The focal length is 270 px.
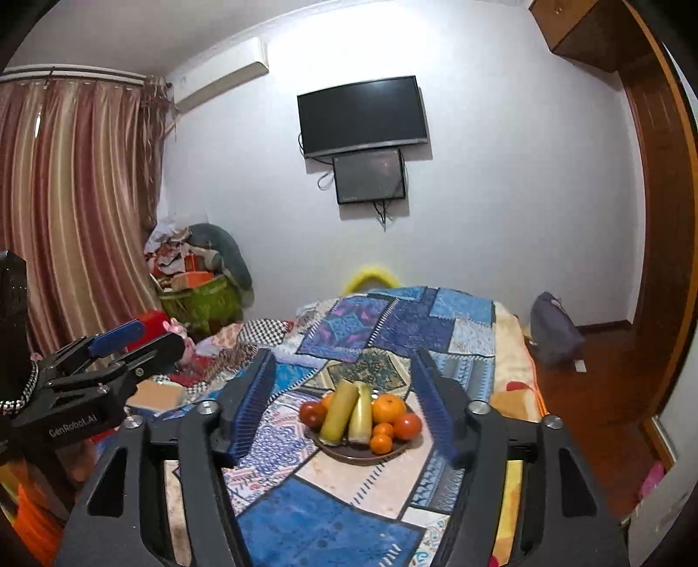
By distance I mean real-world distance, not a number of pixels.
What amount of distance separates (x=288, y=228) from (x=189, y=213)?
0.915m

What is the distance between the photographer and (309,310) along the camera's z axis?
1004 mm

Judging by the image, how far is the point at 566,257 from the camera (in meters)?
1.288

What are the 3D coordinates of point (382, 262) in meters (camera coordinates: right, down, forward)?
(0.254, -0.164, 1.631)

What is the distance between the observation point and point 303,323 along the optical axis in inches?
37.38

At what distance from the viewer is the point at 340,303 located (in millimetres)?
900

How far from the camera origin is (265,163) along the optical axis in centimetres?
160.8

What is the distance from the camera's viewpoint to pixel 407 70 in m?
1.197

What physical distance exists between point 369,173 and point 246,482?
1.468m

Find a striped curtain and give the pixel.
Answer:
[73,209]

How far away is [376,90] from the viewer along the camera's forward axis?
123.9 cm

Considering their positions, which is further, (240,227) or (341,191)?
(240,227)

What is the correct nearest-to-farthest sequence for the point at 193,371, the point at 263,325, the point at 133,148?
the point at 193,371 → the point at 263,325 → the point at 133,148

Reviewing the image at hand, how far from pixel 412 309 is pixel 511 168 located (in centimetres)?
117.2

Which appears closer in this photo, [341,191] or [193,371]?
[193,371]

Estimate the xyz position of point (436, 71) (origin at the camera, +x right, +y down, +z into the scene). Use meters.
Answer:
(0.572, -1.315, 1.153)

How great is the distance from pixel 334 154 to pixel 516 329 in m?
1.306

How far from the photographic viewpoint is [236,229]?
5.923 feet
